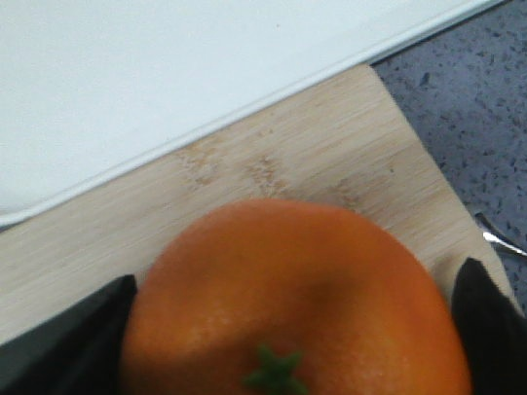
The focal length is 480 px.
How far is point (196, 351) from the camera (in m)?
0.079
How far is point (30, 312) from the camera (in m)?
0.138
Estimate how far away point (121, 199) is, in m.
0.149
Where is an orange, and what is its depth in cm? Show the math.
Pixel: (304, 284)
Edge pixels: (126, 333), (456, 333)
Apparent size = 456 - 126 = 330 px
True size ≈ 6.3 cm
Distance = focal length * true size / apparent size = 480 * 6.3 / 330 = 9.2 cm
